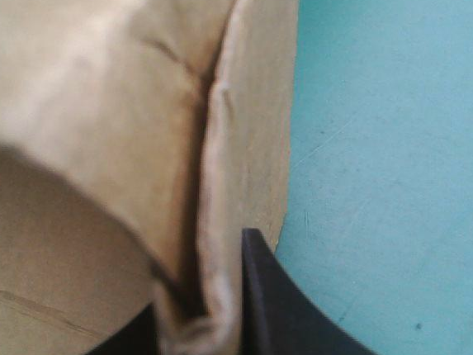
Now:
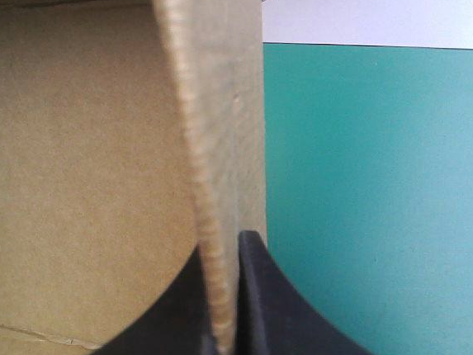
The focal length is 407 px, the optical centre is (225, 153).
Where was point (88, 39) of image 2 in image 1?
out of view
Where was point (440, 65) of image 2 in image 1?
out of view
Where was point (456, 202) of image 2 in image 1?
out of view
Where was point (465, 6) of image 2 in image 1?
out of view
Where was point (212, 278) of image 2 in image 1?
moved
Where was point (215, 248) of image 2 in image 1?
moved
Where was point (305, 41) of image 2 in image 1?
out of view
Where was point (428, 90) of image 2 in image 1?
out of view
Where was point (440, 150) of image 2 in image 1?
out of view
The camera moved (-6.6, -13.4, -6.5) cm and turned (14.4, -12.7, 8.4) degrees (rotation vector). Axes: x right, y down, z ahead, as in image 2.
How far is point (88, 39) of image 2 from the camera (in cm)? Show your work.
In image 1: out of view, so can't triangulate
Depth by eye ~ 18.7 cm
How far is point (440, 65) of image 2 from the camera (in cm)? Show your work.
In image 1: out of view, so can't triangulate
Depth by eye ~ 45.3 cm
